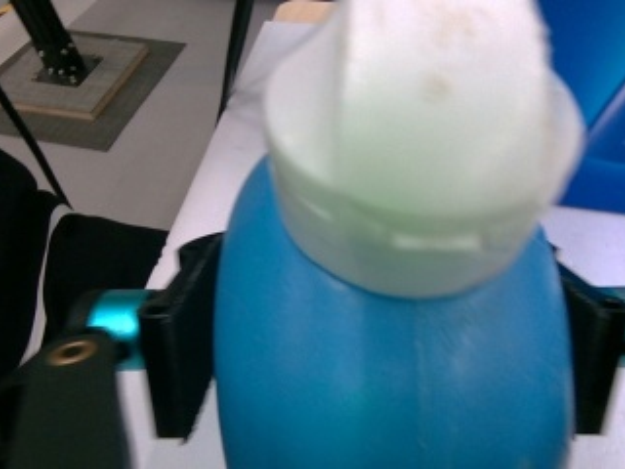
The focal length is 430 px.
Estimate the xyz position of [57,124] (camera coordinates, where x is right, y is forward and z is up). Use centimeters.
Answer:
(-76.9, 127.9, 33.3)

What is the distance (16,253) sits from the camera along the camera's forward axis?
0.32 metres

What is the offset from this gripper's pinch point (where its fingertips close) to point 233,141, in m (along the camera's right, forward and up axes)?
(-0.069, 0.205, 0.075)

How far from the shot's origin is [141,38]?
1.57m

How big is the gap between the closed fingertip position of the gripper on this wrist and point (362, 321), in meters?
0.06

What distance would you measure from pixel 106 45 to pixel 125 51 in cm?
8.8

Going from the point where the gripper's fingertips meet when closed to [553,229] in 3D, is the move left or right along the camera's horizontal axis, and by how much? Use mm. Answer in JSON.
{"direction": "right", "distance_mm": 143}

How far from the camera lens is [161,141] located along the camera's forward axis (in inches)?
48.59

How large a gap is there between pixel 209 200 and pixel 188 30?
61.60 inches

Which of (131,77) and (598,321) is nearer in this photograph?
(598,321)

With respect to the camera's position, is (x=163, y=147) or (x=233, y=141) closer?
(x=233, y=141)

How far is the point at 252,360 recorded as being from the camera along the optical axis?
61mm

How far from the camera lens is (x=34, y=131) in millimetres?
1258

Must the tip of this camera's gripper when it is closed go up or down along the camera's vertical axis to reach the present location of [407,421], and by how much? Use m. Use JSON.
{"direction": "down", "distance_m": 0.017}

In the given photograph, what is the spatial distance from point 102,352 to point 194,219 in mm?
216

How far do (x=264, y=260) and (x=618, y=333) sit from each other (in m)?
0.06

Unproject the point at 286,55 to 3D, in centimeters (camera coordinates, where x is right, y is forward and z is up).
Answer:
(-2.4, 38.1, 16.1)

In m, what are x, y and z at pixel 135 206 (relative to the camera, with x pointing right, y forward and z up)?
(-0.454, 1.091, 0.073)

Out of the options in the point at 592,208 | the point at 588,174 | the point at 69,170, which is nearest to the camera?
the point at 588,174

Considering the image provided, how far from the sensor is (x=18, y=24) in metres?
1.53

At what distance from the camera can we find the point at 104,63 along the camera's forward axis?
1419 mm

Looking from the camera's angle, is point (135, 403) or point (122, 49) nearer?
point (135, 403)

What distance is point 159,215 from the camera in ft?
3.52

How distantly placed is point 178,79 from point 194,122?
0.777 feet

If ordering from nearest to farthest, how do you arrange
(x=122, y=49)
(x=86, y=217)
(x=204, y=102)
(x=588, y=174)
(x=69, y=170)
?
(x=588, y=174) < (x=86, y=217) < (x=69, y=170) < (x=204, y=102) < (x=122, y=49)

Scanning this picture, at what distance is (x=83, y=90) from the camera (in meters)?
1.33
